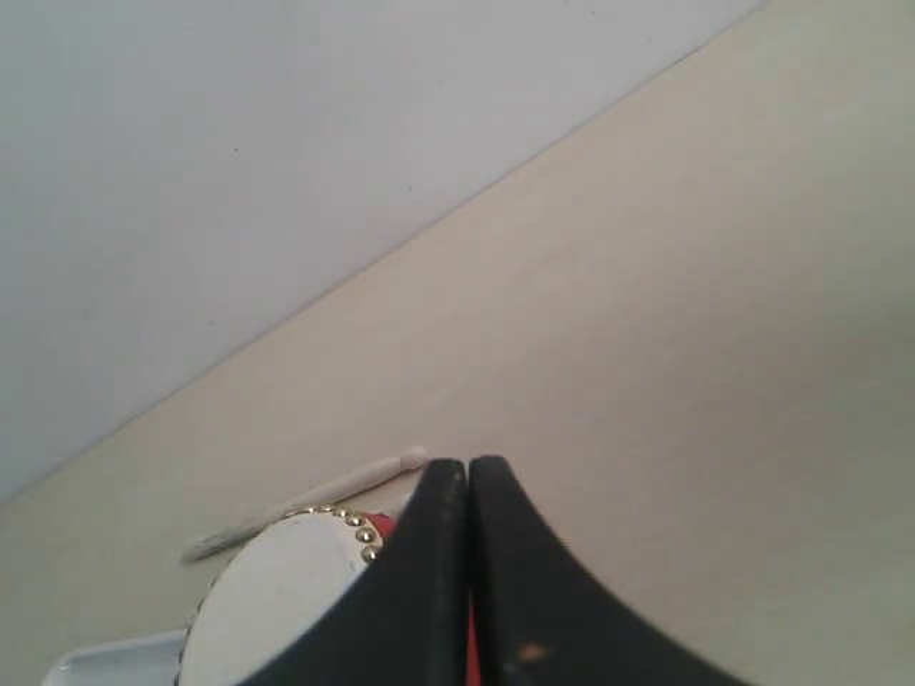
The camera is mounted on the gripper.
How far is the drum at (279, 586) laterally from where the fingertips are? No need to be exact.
8 centimeters to the left
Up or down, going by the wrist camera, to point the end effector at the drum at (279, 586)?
down
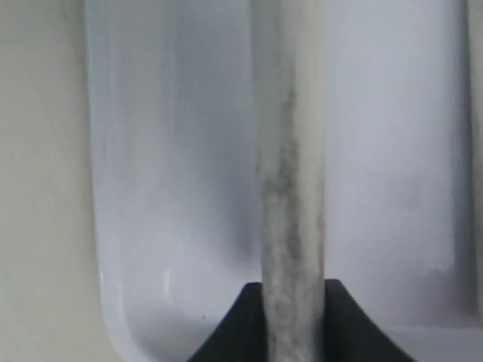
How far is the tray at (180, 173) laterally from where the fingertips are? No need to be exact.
3 centimeters to the left
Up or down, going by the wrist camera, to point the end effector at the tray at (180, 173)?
up
